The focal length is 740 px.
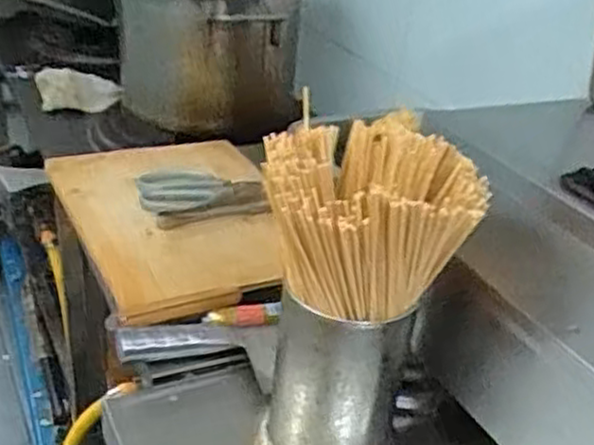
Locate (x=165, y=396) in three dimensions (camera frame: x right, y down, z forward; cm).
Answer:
(-11.7, 15.6, 64.7)

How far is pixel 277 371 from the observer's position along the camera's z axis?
0.570m

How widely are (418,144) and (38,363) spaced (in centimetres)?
119.6

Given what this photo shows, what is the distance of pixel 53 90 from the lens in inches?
49.95

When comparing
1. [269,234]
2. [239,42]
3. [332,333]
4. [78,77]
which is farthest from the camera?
[78,77]

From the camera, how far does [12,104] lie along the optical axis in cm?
159.6

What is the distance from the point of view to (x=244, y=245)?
0.800 metres

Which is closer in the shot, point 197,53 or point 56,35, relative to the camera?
point 197,53

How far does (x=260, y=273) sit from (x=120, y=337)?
0.165 m

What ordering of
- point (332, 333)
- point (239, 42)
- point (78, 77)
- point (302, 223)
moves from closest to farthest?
point (302, 223)
point (332, 333)
point (239, 42)
point (78, 77)

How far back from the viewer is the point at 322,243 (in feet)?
1.436

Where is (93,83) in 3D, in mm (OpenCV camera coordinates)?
(-380, -258, 1386)

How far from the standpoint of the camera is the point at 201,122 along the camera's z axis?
3.913 ft

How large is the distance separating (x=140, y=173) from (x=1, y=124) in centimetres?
89.4

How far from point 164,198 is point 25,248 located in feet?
3.370

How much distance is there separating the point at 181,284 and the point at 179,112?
514 mm

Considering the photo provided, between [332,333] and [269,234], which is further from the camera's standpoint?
[269,234]

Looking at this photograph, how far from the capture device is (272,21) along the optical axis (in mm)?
1064

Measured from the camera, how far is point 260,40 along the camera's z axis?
1096 millimetres

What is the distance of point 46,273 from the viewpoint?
5.454 feet

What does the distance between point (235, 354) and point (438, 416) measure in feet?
0.616

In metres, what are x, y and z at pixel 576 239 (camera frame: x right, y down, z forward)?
(0.216, 0.014, 0.579)

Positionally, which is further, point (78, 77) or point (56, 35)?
point (56, 35)
